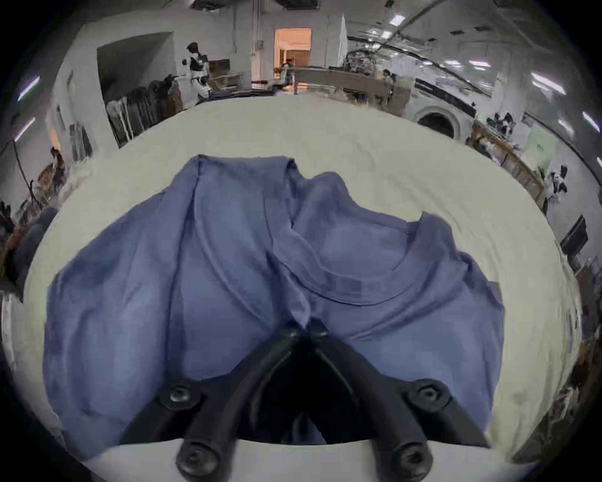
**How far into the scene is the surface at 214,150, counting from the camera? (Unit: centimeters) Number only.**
23.2

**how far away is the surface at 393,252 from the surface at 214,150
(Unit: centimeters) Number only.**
28.0

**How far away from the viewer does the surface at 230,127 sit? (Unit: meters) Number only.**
0.293

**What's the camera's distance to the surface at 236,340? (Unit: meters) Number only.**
0.123

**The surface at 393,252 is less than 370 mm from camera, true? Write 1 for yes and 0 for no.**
1

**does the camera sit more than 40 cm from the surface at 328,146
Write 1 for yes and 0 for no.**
0

